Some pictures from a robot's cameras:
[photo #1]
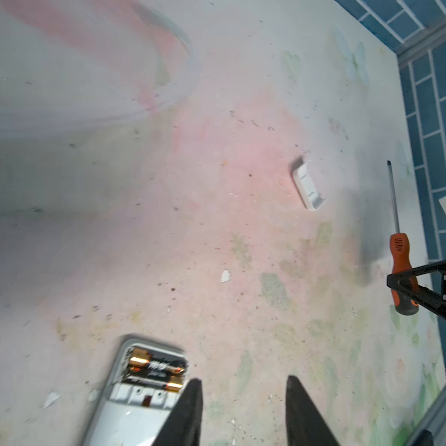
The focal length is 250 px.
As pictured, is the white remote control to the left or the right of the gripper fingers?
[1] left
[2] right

[1]

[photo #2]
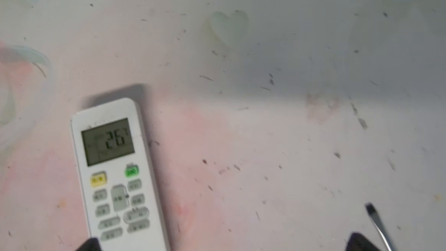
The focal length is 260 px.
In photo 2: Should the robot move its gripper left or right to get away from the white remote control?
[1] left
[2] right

[2]

